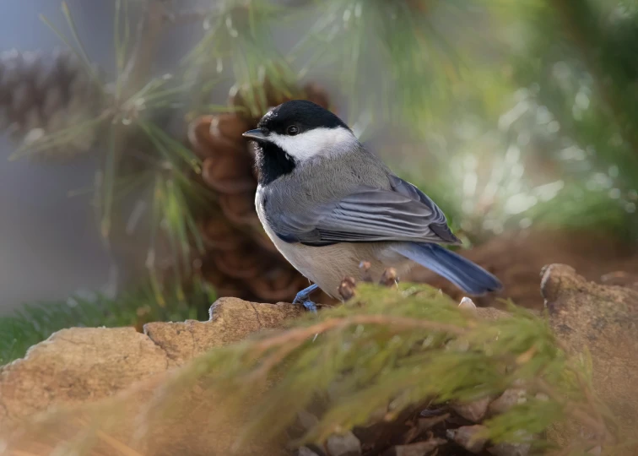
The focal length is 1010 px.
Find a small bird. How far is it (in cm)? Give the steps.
Position in the image: (347, 206)
Endpoints: (246, 133), (478, 295)
Apparent size = √((478 − 246)² + (295 − 133)²) = 283 px
True size ≈ 11.3 cm
Distance = focal length × true size / apparent size = 1010 × 11.3 / 283 = 40.3 cm
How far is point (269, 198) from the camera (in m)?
0.42
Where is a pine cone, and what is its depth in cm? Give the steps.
Position in the image: (237, 212)
Endpoints: (232, 92), (249, 298)
Apparent size = √((249 − 232)² + (298 − 92)²) = 207 px
True size ≈ 9.9 cm
Distance = focal length × true size / apparent size = 1010 × 9.9 / 207 = 48.3 cm
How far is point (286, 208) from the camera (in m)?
0.41
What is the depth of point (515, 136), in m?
0.55
